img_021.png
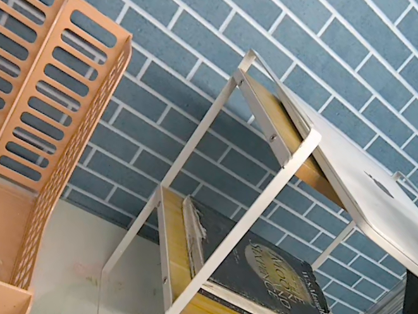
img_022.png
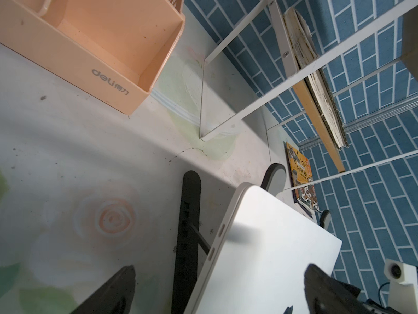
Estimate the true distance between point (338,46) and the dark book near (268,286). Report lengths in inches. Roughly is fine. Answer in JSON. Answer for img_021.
{"answer_in": 14}
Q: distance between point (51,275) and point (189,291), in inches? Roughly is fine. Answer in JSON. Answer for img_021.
{"answer_in": 9}
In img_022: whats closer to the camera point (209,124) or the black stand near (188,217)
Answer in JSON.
{"answer": "black stand near (188,217)"}
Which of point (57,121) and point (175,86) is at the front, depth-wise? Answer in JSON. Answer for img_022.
{"answer": "point (57,121)"}
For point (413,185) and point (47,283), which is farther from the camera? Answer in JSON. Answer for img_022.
{"answer": "point (413,185)"}
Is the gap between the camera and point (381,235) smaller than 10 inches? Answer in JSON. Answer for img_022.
{"answer": false}
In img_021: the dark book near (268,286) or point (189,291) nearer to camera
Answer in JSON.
{"answer": "point (189,291)"}
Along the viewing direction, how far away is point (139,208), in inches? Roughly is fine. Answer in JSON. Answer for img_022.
{"answer_in": 7}
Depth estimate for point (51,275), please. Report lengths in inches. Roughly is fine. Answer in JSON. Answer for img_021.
{"answer_in": 21}
